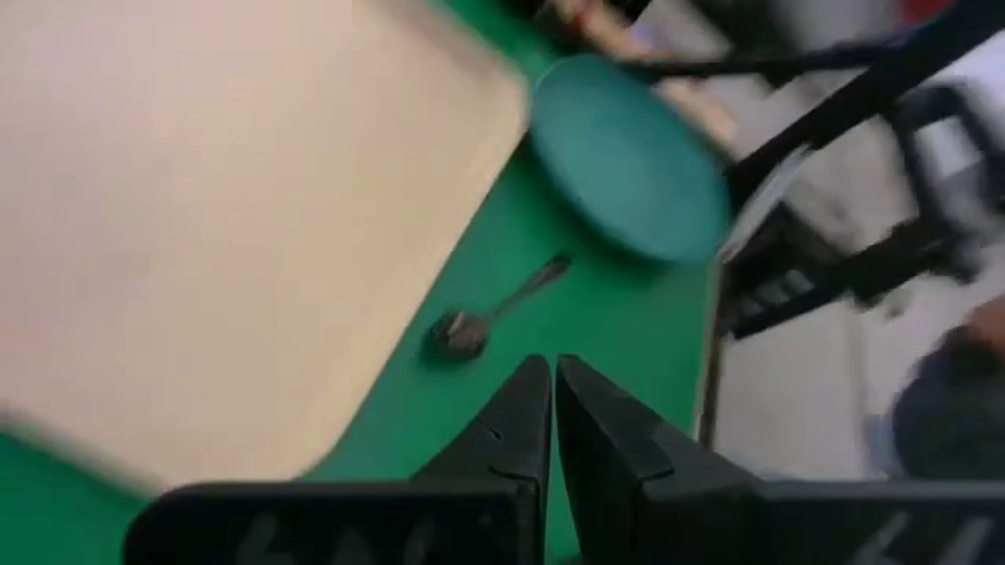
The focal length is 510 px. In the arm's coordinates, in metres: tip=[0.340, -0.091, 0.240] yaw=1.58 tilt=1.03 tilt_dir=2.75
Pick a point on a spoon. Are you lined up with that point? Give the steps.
Spoon: pixel (495, 311)
Going straight down, the gripper lands at: (290, 515)
Offset right in the image ≈ 0.127 m
Offset up in the image ≈ 0.165 m
Image right, in the arm's axes = (cos(yaw), sin(yaw)) = (cos(1.58), sin(1.58)) = (-0.009, 1.000)
Image up, in the arm's axes = (-sin(yaw), cos(yaw)) = (-1.000, -0.009)
Move = offset right × image right + offset up × image up = 0.127 × (-0.009, 1.000) + 0.165 × (-1.000, -0.009) = (-0.166, 0.126) m
Goal = tip + move = (0.340, -0.091) + (-0.166, 0.126) = (0.174, 0.035) m
Length of the move = √((-0.166)² + 0.126²) = 0.208 m
Lined up (within 0.02 m)? 0.208 ≥ 0.02, so no
